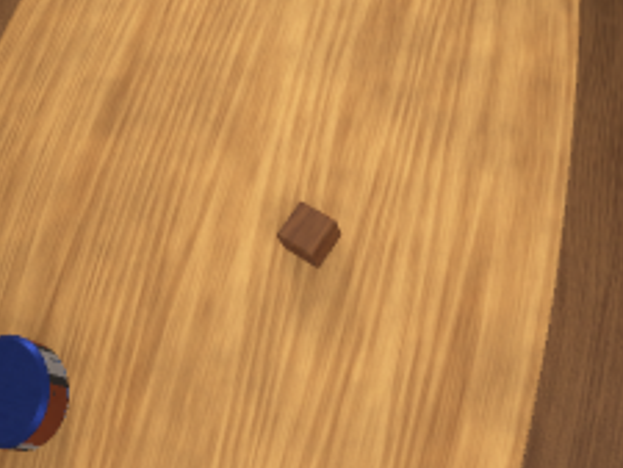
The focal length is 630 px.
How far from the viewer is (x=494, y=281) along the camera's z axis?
40.9 cm

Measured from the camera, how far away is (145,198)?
1.579ft

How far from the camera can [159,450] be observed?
0.408 meters

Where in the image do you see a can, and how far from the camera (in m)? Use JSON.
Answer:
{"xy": [15, 394], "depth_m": 0.405}

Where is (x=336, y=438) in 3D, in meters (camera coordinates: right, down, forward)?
(0.016, 0.131, 0.390)

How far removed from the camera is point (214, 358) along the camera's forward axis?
425 millimetres

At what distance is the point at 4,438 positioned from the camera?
39.5 centimetres

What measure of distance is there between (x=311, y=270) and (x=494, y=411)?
155 millimetres

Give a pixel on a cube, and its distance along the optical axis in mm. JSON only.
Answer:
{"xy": [308, 234], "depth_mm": 413}

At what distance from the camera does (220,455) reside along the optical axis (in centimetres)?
40.0

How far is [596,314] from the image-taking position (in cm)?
105.6

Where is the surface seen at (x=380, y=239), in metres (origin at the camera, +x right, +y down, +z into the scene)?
(0.047, 0.004, 0.434)

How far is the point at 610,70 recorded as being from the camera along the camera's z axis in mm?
1227
